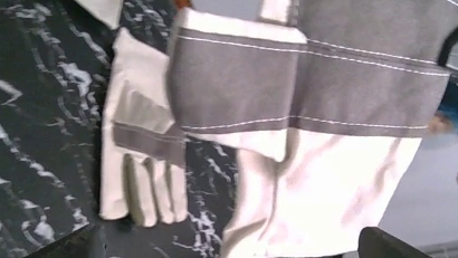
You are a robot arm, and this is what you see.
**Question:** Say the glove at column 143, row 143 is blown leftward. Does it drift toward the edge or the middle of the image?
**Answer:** the edge

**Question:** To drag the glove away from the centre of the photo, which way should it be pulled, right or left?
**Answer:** left

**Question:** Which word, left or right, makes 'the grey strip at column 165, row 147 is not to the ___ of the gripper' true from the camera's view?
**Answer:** right

